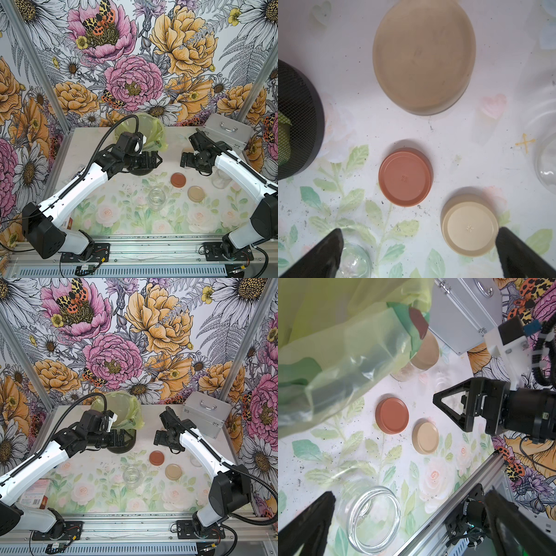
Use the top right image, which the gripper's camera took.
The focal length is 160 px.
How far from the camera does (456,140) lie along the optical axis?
235 millimetres

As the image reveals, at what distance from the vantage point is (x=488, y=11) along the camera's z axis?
21.9 cm

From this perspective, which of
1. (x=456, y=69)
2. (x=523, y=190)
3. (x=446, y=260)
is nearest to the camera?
(x=456, y=69)

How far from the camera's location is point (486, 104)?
22.6cm

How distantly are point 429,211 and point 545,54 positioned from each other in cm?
26.7

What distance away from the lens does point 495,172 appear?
0.229 meters

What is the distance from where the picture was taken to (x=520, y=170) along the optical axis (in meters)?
0.223

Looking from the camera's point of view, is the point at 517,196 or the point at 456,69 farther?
the point at 517,196

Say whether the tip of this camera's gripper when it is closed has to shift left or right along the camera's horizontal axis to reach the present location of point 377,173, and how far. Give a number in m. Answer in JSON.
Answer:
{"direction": "left", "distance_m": 0.069}

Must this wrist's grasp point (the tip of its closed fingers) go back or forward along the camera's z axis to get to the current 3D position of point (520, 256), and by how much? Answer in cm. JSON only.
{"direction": "back", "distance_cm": 2.4}

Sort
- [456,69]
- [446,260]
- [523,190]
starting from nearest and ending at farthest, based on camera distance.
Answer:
[456,69], [523,190], [446,260]

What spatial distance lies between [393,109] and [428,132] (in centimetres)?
6.5

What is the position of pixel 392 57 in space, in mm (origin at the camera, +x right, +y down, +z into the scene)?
(-20, -61, 130)

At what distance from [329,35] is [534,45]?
0.306 metres

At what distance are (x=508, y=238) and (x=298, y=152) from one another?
290mm

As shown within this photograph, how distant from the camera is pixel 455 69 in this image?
0.396 ft

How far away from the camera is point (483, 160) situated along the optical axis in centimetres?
23.0

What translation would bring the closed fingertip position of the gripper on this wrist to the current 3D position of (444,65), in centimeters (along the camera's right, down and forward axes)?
(1.9, -10.7, 3.0)

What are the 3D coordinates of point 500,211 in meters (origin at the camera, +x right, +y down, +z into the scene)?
(0.128, 0.102, 0.231)

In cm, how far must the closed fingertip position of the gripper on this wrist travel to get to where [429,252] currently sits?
20.0

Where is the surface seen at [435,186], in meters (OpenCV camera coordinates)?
(0.029, 0.071, 0.244)

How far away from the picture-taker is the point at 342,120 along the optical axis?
0.862 ft

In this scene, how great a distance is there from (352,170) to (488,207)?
0.723 ft

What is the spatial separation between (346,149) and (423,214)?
16.2 cm

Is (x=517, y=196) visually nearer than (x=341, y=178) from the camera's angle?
Yes

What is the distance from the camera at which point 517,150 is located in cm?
22.2

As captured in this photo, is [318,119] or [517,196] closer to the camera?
[517,196]
